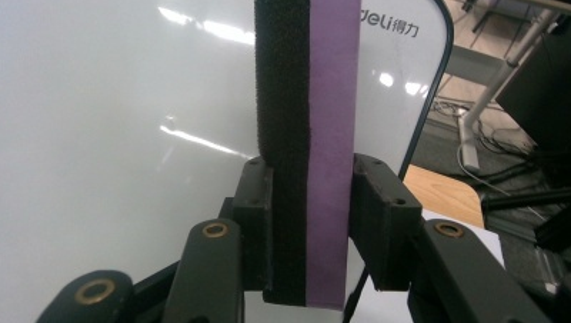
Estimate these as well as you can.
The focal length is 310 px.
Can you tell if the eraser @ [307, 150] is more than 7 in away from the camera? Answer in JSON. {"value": false}
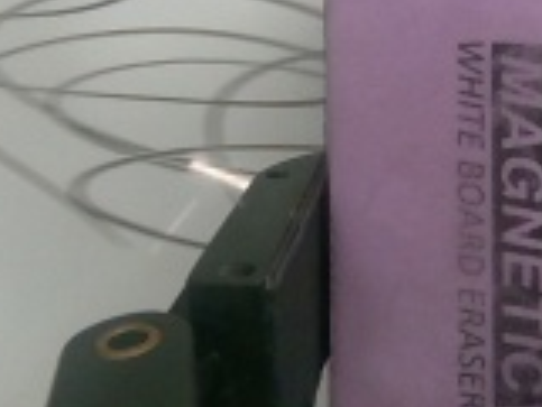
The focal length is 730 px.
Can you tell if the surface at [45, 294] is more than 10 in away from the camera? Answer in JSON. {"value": false}
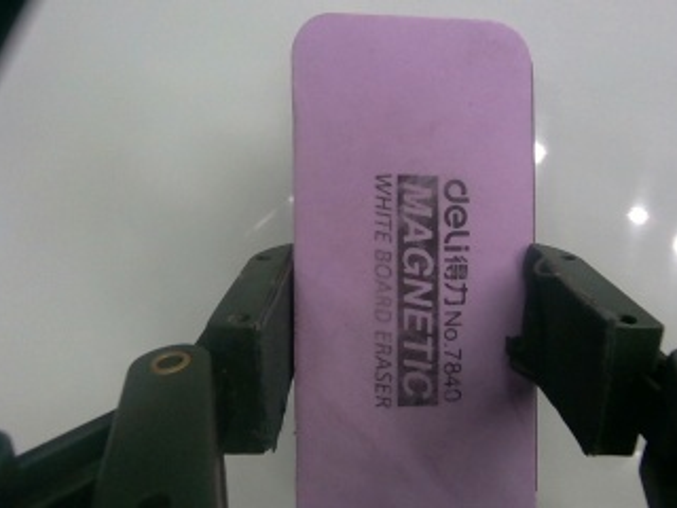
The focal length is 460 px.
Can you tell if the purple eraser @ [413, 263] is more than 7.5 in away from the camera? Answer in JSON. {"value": false}
